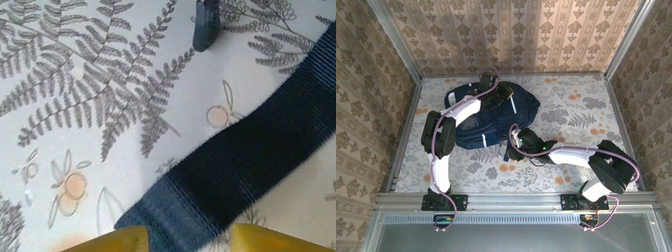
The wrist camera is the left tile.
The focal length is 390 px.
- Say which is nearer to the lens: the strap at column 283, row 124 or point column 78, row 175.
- The strap at column 283, row 124.
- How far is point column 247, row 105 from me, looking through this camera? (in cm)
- 14.1cm.
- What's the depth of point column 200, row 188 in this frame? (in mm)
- 142mm.
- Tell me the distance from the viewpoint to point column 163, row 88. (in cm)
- 15.6cm.
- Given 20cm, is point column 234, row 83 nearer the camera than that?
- Yes.
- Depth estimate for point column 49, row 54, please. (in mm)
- 183mm.
